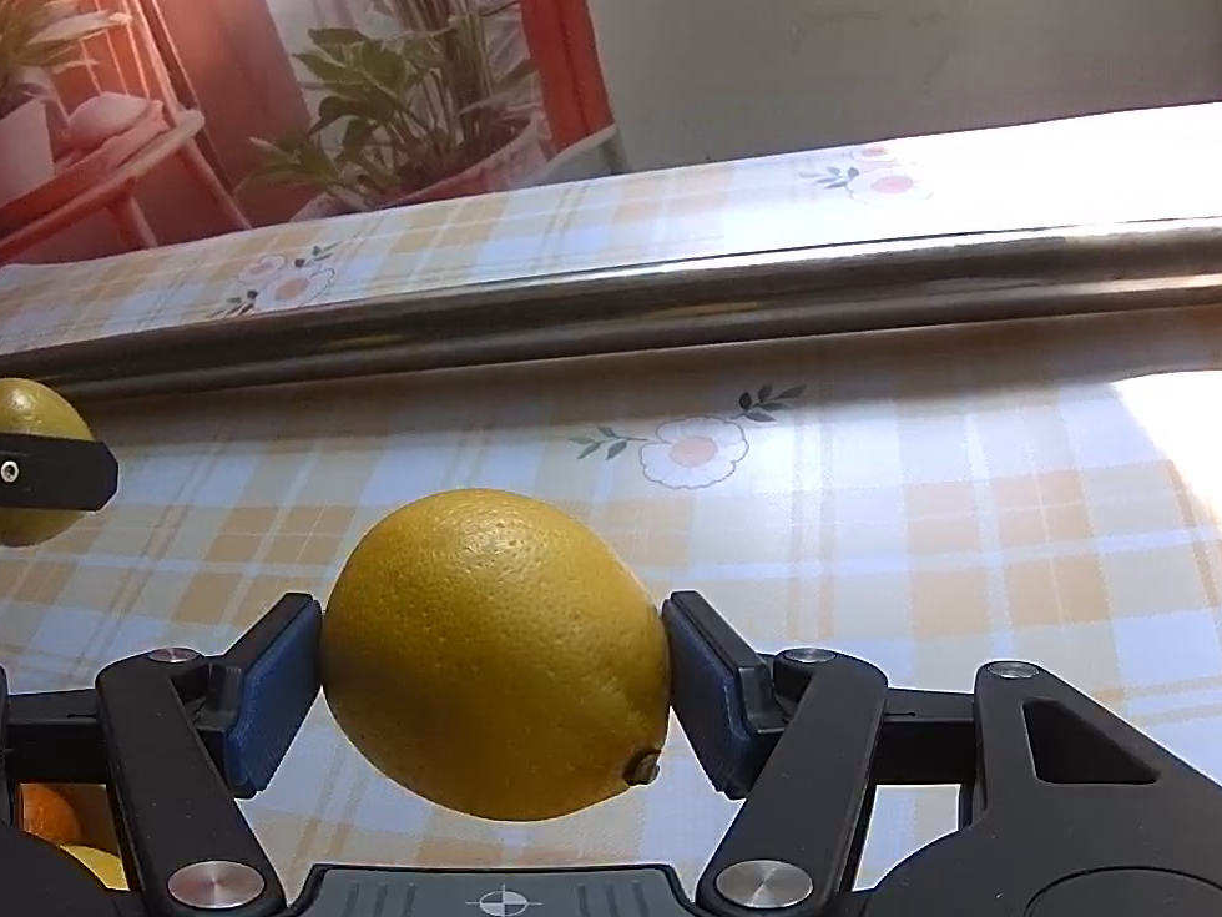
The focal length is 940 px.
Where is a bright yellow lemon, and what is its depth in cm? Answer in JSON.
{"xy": [495, 651], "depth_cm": 11.7}
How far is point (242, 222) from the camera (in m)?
0.998
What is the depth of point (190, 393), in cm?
36.5
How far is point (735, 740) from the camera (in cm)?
9.1
